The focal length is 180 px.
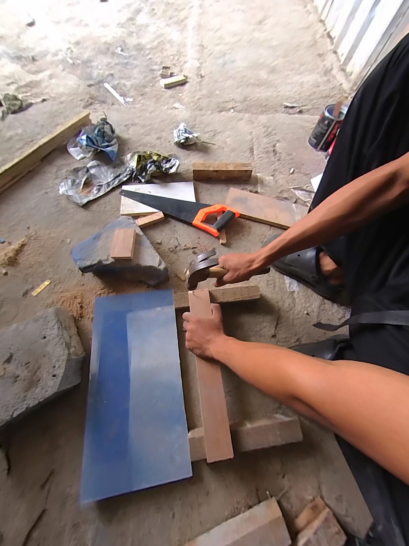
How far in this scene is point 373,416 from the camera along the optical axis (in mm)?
145

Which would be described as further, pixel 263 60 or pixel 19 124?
pixel 263 60

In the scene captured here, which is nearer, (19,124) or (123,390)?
(123,390)

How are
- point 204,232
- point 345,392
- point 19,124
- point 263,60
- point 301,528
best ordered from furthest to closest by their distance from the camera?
point 263,60, point 19,124, point 204,232, point 301,528, point 345,392

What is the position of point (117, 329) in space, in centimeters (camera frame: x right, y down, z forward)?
(-23.5, 15.3, 48.7)

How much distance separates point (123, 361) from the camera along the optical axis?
0.459m

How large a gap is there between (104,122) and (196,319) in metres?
0.884

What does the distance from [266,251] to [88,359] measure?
1.721 ft

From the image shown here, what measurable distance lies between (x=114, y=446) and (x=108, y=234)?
517 mm

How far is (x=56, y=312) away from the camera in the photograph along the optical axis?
1.499ft

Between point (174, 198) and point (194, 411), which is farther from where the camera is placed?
point (174, 198)

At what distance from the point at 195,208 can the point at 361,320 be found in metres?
0.550

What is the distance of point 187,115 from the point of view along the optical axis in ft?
2.879

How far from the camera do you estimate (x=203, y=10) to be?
1459 mm

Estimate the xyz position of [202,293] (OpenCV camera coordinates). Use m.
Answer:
(-0.006, 0.056, 0.501)

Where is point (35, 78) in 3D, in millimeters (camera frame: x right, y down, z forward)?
(-912, -1049, 973)

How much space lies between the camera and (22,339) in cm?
42.6

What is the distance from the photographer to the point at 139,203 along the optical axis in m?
0.656

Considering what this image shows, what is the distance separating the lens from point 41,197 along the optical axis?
26.17 inches

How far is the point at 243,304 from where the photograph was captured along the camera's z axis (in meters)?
0.555

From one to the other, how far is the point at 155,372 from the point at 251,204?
2.045ft

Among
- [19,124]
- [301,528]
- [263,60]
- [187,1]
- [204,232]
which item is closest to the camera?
[301,528]

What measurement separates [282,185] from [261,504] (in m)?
0.942
